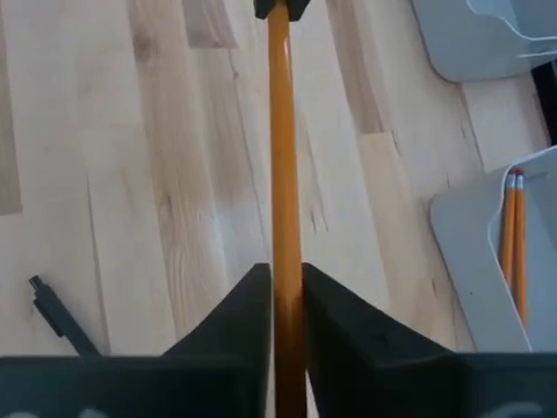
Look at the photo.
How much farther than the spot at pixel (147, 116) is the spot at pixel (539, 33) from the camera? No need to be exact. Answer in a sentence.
The camera's distance to the spot at pixel (539, 33) is greater than its distance to the spot at pixel (147, 116) by 13 cm.
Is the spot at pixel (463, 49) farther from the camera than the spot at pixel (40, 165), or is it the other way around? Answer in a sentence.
Comparing the spot at pixel (40, 165) and the spot at pixel (463, 49), the more distant object is the spot at pixel (463, 49).
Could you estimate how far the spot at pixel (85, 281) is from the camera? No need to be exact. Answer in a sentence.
The camera's distance to the spot at pixel (85, 281) comes out to 24 cm.
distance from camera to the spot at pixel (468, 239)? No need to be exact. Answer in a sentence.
The camera's distance to the spot at pixel (468, 239) comes out to 31 cm.
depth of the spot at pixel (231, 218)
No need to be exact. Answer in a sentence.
Looking through the camera, the spot at pixel (231, 218) is about 28 cm away.
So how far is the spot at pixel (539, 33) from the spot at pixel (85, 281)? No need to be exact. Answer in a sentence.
Measured point to point, the spot at pixel (539, 33) and the spot at pixel (85, 281) are 48 cm apart.
